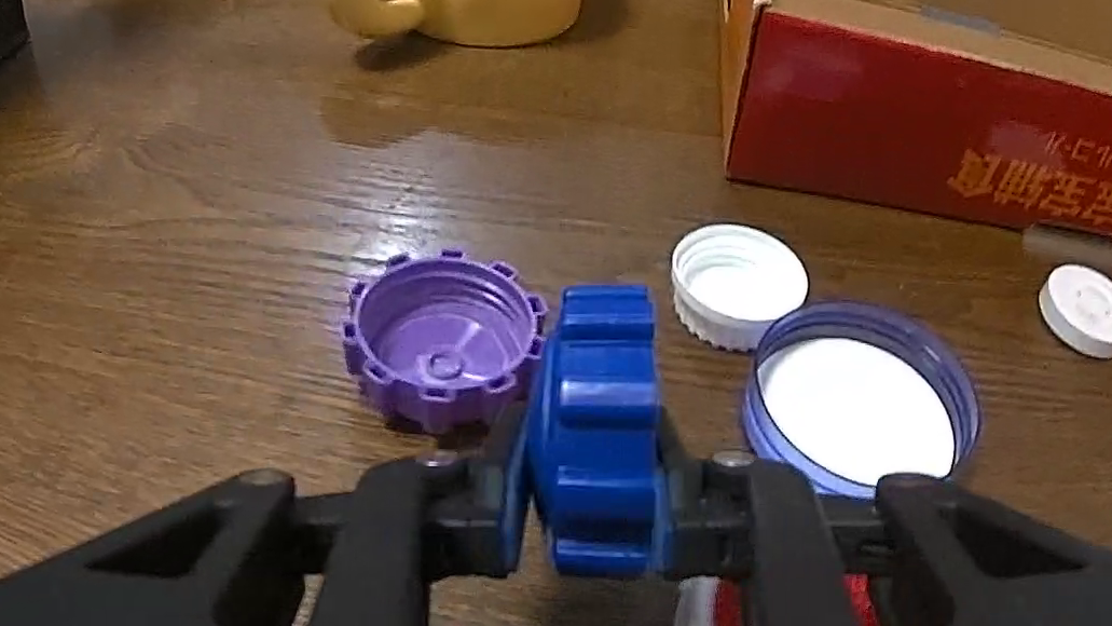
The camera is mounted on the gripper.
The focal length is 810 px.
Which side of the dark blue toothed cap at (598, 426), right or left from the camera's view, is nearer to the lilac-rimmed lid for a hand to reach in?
right

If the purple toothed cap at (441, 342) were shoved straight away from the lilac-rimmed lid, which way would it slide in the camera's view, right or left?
left

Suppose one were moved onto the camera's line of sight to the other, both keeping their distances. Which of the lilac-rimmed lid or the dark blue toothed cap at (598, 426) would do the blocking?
the dark blue toothed cap

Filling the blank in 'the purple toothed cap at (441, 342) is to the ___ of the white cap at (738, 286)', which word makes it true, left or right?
left

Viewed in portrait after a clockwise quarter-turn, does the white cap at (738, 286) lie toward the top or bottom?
bottom

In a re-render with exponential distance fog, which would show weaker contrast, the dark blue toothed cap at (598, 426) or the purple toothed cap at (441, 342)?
the purple toothed cap

